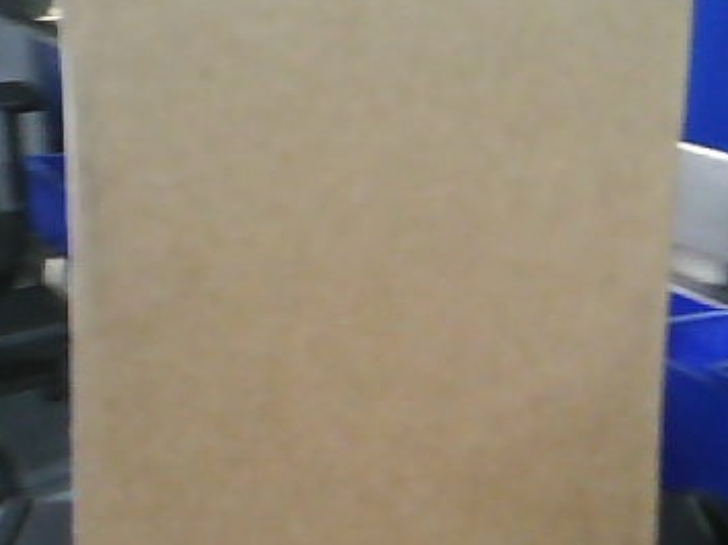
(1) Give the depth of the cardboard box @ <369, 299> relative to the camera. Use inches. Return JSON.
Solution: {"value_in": 3.0}
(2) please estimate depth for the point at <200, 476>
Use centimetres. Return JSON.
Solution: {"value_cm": 7.7}
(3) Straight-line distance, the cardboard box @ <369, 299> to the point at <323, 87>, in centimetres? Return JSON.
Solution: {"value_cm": 1.6}
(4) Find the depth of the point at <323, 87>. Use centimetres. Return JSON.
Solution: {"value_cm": 7.3}
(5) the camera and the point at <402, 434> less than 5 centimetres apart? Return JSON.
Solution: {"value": false}
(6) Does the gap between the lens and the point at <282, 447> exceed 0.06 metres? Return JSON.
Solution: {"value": true}
